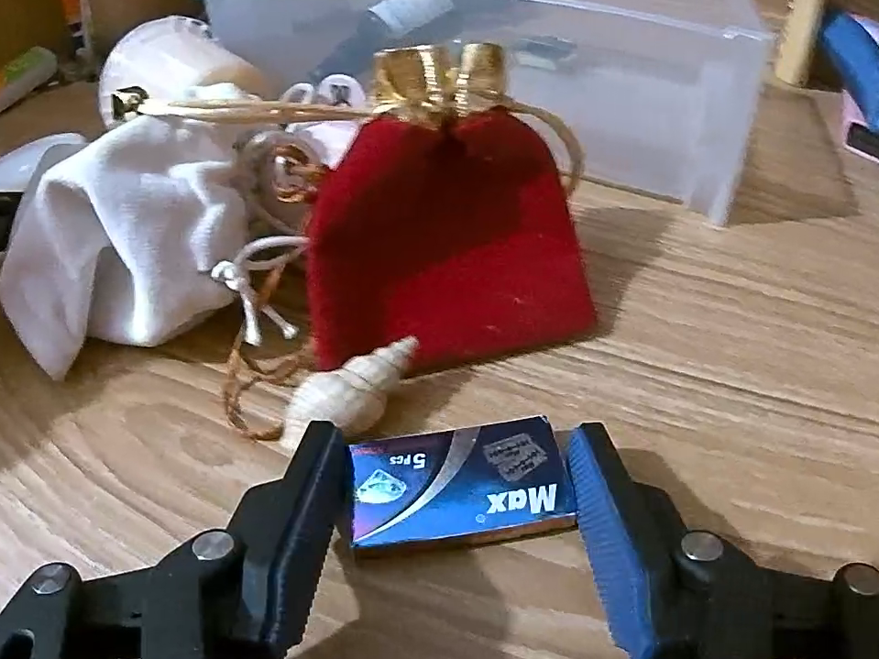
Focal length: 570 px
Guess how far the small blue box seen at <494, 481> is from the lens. 11.5 centimeters
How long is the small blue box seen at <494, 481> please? 4.5 centimeters
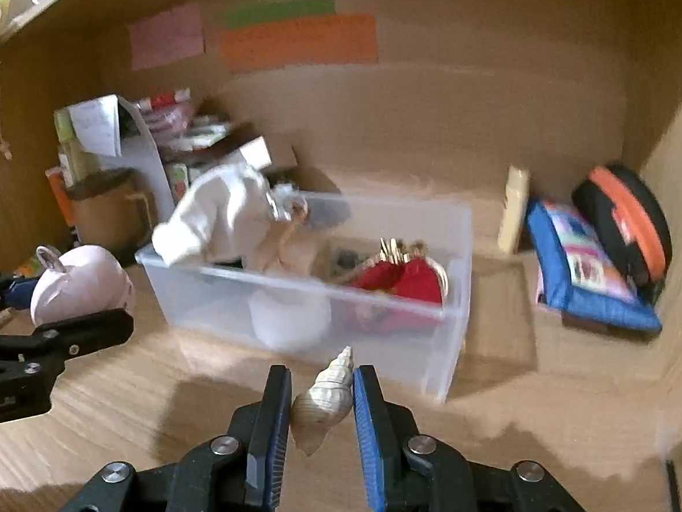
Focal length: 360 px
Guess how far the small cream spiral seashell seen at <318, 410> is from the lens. 11.9 centimeters
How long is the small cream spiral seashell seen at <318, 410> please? 3.3 centimeters
